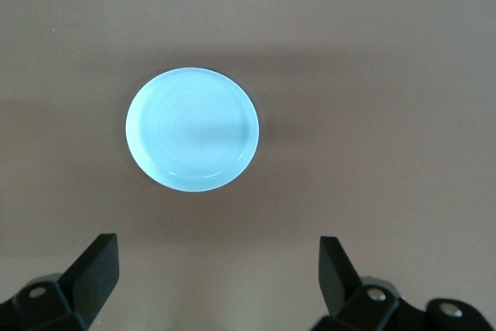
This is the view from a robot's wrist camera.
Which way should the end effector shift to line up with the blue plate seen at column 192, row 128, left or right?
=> The blue plate seen at column 192, row 128? left.
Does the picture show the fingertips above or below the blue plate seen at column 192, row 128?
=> In the picture, the fingertips are below the blue plate seen at column 192, row 128.
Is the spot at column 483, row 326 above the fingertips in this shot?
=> No.
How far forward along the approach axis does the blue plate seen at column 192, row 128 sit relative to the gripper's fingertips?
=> Something like 0.333 m.
